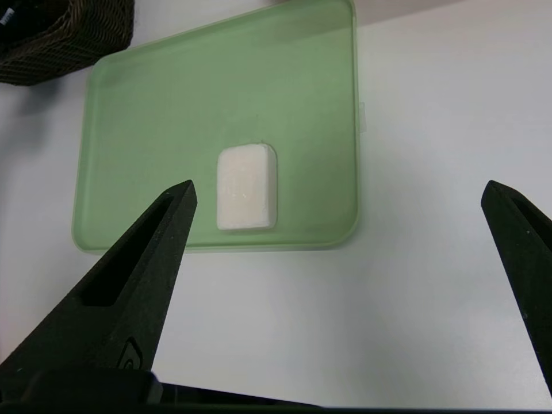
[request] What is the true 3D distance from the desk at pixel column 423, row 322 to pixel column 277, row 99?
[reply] I get 26.7 cm.
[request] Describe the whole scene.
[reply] A green tray with rounded corners lies on a white surface, holding a single white block. Part of a dark woven basket is visible in the top left corner. Two dark gripper fingers reach in from the left and right edges.
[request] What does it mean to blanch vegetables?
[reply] It means briefly boiling them and then cooling them quickly in ice water.
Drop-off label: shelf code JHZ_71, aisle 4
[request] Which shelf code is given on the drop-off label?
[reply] The shelf code is JHZ_71.
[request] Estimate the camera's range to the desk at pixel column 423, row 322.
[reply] Around 30.3 cm.
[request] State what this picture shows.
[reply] A white rounded block sits on a green tray on a white surface, seen between two dark gripper fingers.
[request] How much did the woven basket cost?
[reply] Can't tell from the photo.
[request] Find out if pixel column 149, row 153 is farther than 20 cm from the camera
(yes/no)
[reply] yes
